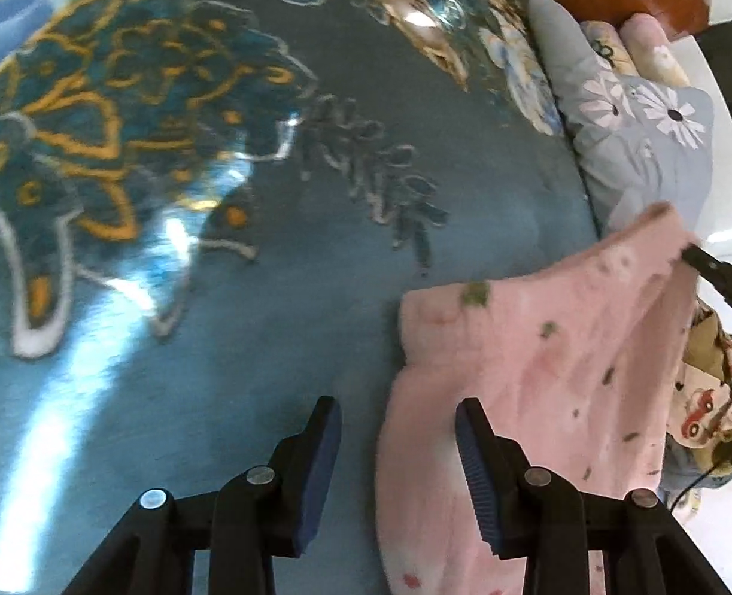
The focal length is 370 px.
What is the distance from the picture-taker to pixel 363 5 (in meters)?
0.195

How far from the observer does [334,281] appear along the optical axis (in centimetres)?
14.6

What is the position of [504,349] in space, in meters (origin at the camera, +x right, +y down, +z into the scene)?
(0.056, 0.021, 0.141)

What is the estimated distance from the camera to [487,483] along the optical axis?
75mm

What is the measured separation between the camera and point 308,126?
14.8 centimetres

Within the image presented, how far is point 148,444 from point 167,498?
0.103 feet

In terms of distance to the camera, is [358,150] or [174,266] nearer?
[174,266]

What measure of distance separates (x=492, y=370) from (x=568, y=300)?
64 mm

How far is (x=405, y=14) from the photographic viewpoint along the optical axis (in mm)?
227

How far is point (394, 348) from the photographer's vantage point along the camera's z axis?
0.161 metres

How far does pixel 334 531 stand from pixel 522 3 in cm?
78.3

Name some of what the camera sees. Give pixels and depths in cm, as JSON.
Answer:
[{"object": "blue flowered blanket", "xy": [209, 307], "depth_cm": 11.1}]

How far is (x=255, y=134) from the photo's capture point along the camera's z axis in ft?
0.424

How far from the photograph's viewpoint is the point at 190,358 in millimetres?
104

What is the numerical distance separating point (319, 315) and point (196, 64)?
0.375 feet

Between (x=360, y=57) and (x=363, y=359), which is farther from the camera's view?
(x=360, y=57)

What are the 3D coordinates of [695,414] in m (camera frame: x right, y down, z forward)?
(0.511, 0.182, 0.378)

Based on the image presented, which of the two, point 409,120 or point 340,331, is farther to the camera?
point 409,120
